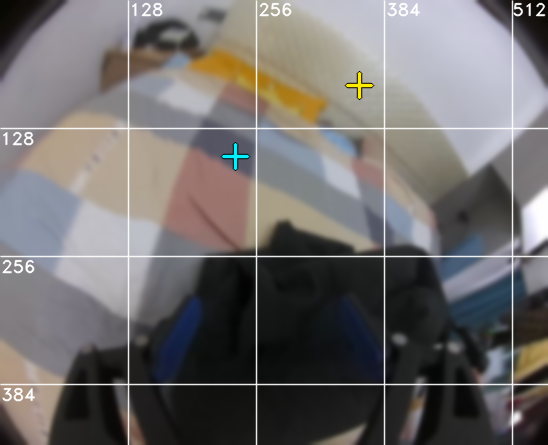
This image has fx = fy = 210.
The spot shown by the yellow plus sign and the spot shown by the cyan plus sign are 32.6 inches apart.
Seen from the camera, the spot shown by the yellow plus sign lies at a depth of 31.1 inches.
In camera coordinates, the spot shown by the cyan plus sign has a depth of 20.3 inches.
